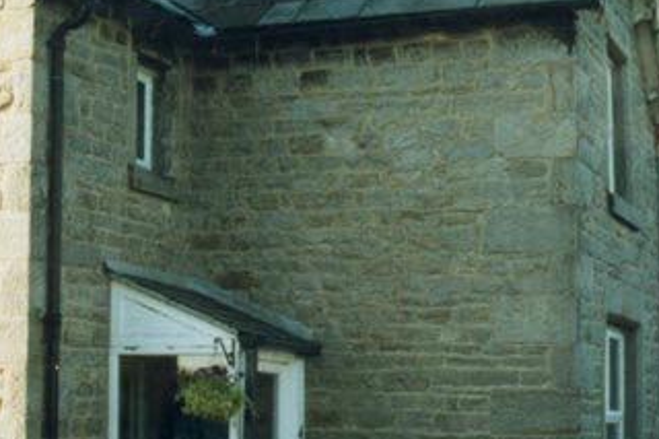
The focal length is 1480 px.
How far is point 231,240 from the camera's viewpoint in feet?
45.1

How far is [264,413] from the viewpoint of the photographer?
42.3 feet

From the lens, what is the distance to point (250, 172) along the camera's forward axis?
1377 cm

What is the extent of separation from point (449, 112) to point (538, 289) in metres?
1.77

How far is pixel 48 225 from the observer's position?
11.3m

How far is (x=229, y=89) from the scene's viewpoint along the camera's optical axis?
1399 centimetres

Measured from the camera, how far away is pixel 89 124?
1196cm

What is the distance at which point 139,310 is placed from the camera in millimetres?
11932

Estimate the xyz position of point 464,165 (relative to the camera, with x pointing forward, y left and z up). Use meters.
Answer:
(13.10, -1.18, 0.47)

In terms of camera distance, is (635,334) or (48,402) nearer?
(48,402)

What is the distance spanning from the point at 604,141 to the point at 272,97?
10.6ft

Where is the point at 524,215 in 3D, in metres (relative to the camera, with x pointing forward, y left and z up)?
(12.87, -1.67, 0.03)

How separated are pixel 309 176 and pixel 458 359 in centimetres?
219

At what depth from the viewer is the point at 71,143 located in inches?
459

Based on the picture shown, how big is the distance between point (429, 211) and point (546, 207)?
1036mm

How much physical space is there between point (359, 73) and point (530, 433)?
359 cm

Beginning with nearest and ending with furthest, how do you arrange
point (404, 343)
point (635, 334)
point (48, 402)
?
point (48, 402) → point (404, 343) → point (635, 334)

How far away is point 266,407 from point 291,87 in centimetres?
300

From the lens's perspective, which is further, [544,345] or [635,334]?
[635,334]

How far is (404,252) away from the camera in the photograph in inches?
519

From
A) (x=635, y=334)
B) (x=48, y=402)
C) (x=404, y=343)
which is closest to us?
(x=48, y=402)

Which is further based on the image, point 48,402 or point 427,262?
point 427,262

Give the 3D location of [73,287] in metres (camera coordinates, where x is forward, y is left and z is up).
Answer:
(11.53, 2.01, -0.53)
